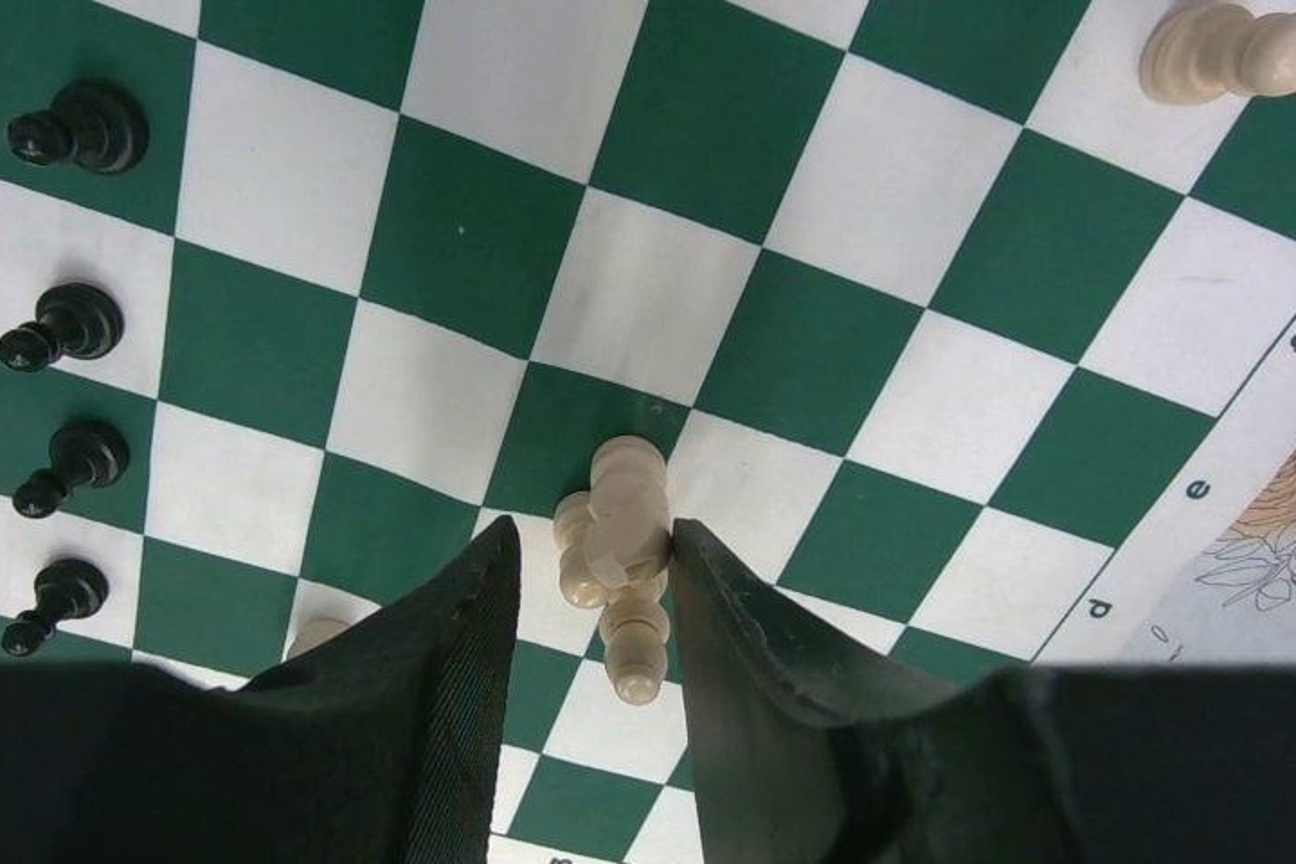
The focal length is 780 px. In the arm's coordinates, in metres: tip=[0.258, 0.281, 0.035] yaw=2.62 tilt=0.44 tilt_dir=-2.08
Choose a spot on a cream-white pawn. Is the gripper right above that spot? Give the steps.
Cream-white pawn: pixel (1221, 53)
Where the gripper would land: (597, 536)
Offset right in the image ≈ 0.103 m
Offset up in the image ≈ 0.082 m
Image right, in the arm's axes = (cos(yaw), sin(yaw)) = (cos(2.62), sin(2.62)) = (-0.867, 0.498)
Image up, in the arm's axes = (-sin(yaw), cos(yaw)) = (-0.498, -0.867)
Move = offset right · image right + offset up · image up = 0.103 · (-0.867, 0.498) + 0.082 · (-0.498, -0.867) = (-0.130, -0.020) m
New position = tip + move = (0.258, 0.281) + (-0.130, -0.020) = (0.128, 0.261) m
Length of the move = √((-0.130)² + (-0.020)²) = 0.132 m
Lined up (within 0.02 m)? 0.132 ≥ 0.02, so no
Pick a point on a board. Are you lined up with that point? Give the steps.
Board: pixel (825, 242)
Where the gripper would land: (597, 536)
Offset right in the image ≈ 0.045 m
Offset up in the image ≈ 0.050 m
Image right, in the arm's axes = (cos(yaw), sin(yaw)) = (cos(2.62), sin(2.62)) = (-0.867, 0.498)
Image up, in the arm's axes = (-sin(yaw), cos(yaw)) = (-0.498, -0.867)
Move = offset right · image right + offset up · image up = 0.045 · (-0.867, 0.498) + 0.050 · (-0.498, -0.867) = (-0.064, -0.021) m
New position = tip + move = (0.258, 0.281) + (-0.064, -0.021) = (0.194, 0.260) m
Length of the move = √((-0.064)² + (-0.021)²) = 0.067 m
Lined up (within 0.02 m)? 0.067 ≥ 0.02, so no
